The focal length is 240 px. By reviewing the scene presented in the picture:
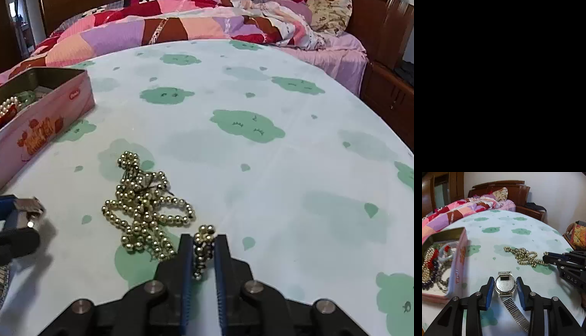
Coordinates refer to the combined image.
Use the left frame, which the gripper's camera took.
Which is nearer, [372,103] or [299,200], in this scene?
[299,200]

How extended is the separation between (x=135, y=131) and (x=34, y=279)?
0.157 m

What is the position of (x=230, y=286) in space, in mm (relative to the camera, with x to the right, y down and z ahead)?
(9, 45, 81)

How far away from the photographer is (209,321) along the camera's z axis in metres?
0.097

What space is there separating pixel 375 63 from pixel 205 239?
151.8 centimetres

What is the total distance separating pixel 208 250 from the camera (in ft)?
0.389

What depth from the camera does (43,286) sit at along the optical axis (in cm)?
10.4

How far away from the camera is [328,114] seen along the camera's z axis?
23.3 centimetres

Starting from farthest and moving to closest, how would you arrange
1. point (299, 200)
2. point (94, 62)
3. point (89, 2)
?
point (89, 2) → point (94, 62) → point (299, 200)

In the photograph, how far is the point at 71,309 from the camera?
0.059 metres

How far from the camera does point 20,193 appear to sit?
0.517 feet

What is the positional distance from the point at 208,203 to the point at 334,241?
0.086 metres

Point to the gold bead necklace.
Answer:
[145,212]

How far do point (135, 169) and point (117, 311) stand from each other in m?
0.124

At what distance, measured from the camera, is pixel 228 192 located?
161 millimetres

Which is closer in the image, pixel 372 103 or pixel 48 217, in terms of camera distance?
pixel 48 217

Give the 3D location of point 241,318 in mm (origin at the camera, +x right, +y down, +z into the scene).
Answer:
(12, 49, 66)

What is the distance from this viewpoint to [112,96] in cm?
27.5
